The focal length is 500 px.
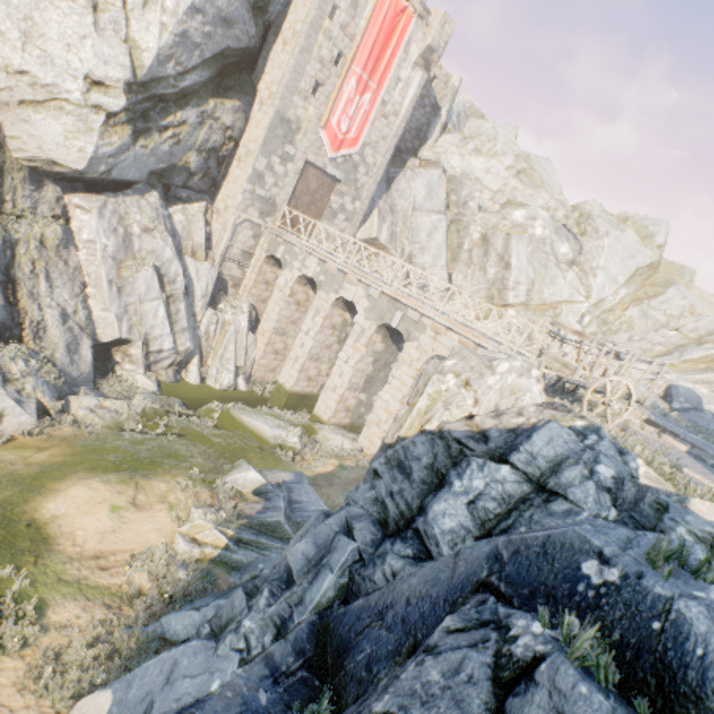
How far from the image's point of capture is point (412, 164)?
3599 cm

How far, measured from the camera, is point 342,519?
8201 millimetres

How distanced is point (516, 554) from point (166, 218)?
74.8 ft

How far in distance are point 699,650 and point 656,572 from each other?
0.78 meters

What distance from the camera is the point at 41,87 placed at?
18.1 meters

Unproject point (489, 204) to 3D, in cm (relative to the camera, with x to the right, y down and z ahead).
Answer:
(1000, -1168, 3893)

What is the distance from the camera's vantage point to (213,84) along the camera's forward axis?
78.2 feet

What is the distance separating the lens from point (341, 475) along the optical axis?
1892 centimetres

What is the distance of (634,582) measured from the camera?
3979 mm

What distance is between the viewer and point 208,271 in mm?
25312

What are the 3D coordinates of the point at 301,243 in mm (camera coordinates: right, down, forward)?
(-2903, -5883, 25911)

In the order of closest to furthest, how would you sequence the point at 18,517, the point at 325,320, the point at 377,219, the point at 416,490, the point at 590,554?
1. the point at 590,554
2. the point at 416,490
3. the point at 18,517
4. the point at 325,320
5. the point at 377,219

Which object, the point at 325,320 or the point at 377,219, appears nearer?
the point at 325,320

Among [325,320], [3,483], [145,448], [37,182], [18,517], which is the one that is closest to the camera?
[18,517]

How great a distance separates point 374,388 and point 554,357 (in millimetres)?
13853

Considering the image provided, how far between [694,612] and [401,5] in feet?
101

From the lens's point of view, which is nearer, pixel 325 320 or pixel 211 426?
pixel 211 426

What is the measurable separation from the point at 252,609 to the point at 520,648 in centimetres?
572

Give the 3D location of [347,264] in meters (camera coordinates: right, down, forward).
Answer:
(-0.50, -4.48, 24.17)

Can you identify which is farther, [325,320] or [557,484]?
[325,320]

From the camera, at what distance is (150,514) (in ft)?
42.9

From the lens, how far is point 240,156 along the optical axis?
85.6 ft

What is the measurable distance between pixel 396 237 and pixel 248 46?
15.2 meters
